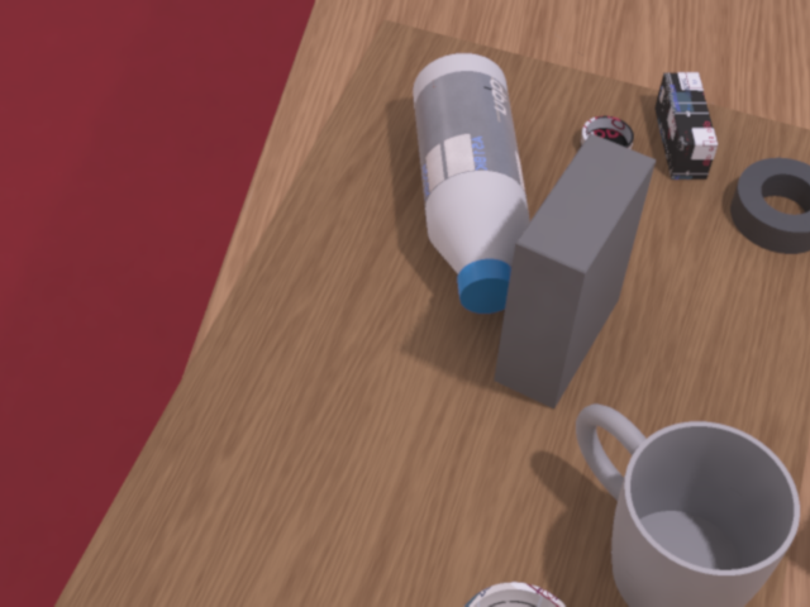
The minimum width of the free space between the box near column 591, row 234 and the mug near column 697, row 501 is 30 millimetres.
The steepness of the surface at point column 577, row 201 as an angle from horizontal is 0°.
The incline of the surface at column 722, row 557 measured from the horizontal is 0°.
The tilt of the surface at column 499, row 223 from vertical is 57°.
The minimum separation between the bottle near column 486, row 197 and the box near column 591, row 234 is 8 millimetres.
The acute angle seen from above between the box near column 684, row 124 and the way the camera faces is 5°.
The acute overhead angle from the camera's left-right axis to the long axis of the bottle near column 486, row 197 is 86°.
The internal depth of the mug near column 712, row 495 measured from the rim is 68 millimetres.
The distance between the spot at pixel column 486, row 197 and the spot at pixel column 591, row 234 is 102 millimetres.
